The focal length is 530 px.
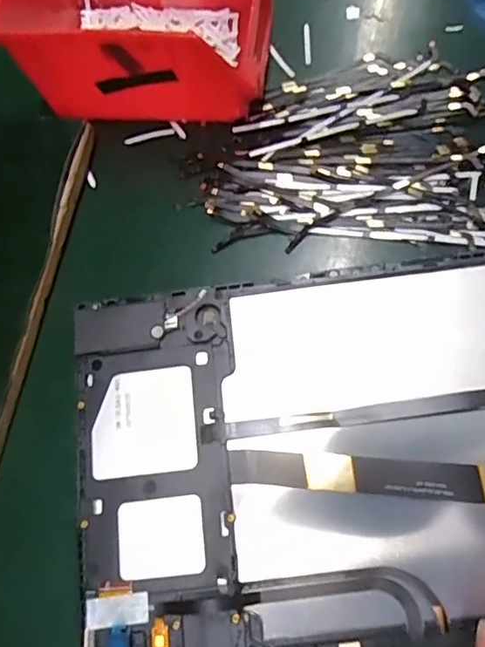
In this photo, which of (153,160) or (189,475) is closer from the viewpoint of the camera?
(189,475)

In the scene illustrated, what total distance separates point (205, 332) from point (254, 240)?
110 millimetres

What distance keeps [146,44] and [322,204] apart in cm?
12.3

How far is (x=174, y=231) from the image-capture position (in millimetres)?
322

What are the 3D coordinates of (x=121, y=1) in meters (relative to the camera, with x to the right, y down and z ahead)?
(-0.079, -0.212, 0.375)

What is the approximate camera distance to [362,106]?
1.084ft

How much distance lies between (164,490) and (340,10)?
0.326 metres

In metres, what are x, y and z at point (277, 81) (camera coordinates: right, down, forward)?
(0.023, -0.153, 0.350)

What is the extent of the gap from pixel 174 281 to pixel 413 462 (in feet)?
0.571

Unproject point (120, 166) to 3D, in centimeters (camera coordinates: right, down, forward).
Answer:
(-7.5, -9.7, 34.5)

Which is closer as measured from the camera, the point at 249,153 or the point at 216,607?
the point at 216,607

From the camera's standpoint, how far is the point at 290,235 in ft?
1.016

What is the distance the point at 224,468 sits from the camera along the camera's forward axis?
0.201m

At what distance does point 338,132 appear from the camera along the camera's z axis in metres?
0.324

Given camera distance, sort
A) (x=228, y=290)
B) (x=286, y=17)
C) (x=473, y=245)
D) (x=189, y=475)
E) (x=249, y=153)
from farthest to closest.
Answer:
1. (x=286, y=17)
2. (x=249, y=153)
3. (x=473, y=245)
4. (x=228, y=290)
5. (x=189, y=475)

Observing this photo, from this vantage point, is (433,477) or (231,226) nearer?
(433,477)

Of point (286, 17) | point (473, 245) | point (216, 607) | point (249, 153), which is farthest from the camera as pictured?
point (286, 17)

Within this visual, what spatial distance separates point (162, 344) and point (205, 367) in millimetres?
20

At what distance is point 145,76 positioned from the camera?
12.36 inches

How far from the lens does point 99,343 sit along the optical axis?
22.1 cm

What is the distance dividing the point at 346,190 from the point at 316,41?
0.375 ft

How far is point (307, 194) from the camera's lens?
315 millimetres

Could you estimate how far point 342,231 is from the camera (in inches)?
12.05
